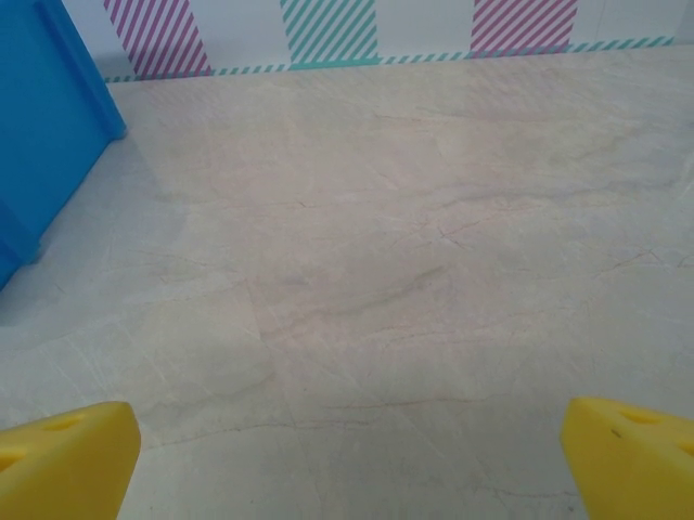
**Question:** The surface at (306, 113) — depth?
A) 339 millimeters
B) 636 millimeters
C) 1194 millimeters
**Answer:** A

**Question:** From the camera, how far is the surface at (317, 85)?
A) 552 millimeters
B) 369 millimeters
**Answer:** B

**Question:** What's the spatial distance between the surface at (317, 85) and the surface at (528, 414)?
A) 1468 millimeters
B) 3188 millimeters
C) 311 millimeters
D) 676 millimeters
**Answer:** C

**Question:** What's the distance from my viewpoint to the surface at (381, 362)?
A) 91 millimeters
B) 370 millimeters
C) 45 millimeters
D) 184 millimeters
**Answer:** D

